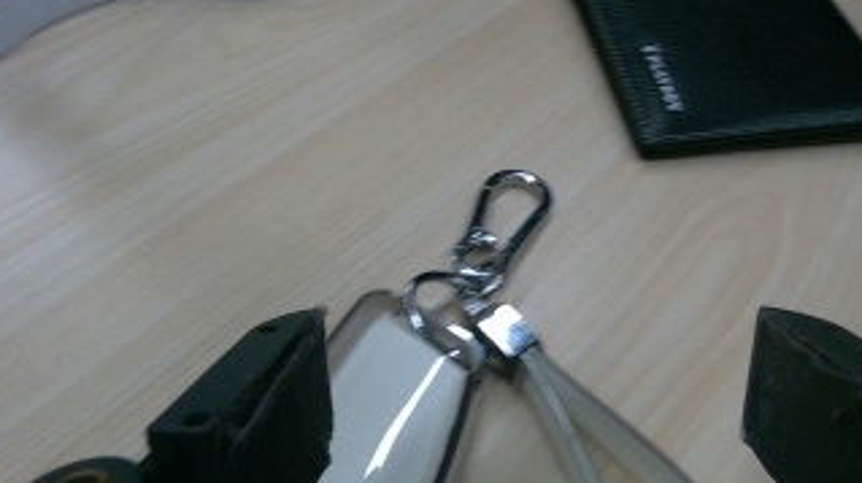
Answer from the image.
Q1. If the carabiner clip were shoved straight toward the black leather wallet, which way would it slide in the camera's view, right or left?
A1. Right

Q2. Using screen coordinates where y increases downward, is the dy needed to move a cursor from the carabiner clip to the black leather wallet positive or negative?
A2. Negative

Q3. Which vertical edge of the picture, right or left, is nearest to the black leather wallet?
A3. Right

